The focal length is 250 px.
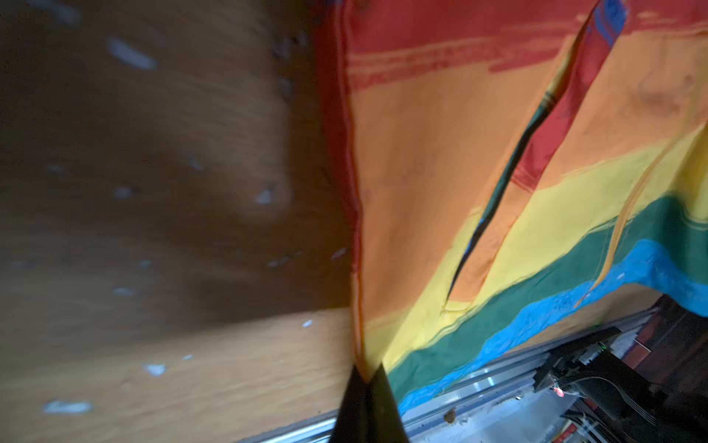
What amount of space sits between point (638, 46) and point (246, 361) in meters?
0.195

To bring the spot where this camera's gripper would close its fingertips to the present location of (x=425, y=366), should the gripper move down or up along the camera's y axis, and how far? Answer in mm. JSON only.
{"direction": "down", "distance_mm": 38}

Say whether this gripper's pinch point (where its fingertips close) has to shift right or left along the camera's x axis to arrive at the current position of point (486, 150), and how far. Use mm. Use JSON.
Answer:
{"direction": "right", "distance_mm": 45}

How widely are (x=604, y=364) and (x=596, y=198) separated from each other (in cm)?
31.6

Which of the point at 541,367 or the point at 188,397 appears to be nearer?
the point at 188,397

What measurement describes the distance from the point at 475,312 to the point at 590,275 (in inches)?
5.37

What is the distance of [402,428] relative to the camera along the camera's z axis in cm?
6.0

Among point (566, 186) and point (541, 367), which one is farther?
point (541, 367)

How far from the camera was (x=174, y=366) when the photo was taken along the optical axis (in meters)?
0.089

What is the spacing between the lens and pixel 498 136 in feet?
0.281

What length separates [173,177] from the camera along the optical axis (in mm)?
62

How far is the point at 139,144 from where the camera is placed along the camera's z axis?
5.7 centimetres

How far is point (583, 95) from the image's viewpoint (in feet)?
0.316

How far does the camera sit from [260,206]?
0.247 ft

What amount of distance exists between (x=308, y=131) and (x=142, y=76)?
37 mm

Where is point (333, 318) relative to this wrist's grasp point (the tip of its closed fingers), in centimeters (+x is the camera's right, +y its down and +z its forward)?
(-1.1, -0.9, 1.9)

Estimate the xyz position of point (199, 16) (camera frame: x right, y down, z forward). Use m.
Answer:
(-0.033, -0.040, 0.051)

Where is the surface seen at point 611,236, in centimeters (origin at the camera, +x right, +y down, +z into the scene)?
(19.3, 1.1, 18.8)

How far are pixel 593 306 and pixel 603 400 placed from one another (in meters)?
0.108

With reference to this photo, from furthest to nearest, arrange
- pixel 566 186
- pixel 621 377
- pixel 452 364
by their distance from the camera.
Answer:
pixel 621 377 > pixel 452 364 > pixel 566 186

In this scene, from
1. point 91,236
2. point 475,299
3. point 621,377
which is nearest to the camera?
point 91,236

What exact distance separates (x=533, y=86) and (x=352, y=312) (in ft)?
0.354

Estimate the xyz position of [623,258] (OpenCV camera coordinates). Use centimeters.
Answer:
(24.0, 3.1, 22.2)

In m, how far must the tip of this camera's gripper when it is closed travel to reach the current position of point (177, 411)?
0.077

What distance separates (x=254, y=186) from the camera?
0.072 metres

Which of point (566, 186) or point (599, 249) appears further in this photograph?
point (599, 249)

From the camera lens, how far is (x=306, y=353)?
11.7cm
